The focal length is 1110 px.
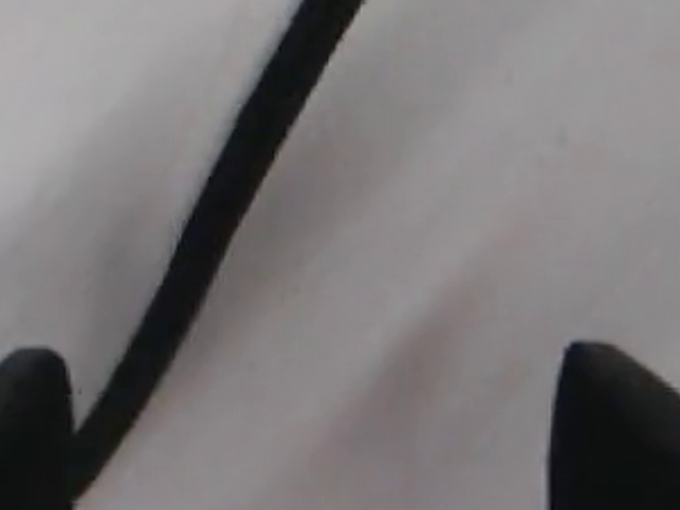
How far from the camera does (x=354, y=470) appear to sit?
178 mm

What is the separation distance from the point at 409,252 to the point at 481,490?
40mm

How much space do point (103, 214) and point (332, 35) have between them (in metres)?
0.044

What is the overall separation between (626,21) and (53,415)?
0.344ft

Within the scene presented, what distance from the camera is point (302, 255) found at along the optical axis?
6.70 inches

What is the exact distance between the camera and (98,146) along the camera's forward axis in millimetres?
164

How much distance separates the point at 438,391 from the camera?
6.94 inches

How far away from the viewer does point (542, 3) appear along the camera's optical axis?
167 millimetres

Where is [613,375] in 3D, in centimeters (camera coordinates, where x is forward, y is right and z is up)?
(11.1, 2.6, -1.1)

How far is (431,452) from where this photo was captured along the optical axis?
0.178 m

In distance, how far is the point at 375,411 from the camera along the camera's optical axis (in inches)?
6.93

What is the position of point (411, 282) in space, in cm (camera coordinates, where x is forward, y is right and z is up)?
(17.3, 1.1, -0.4)

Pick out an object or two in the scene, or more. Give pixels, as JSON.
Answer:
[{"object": "trailing black cord", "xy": [284, 100]}]

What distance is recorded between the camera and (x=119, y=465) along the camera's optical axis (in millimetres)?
174

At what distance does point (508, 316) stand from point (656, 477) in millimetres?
80
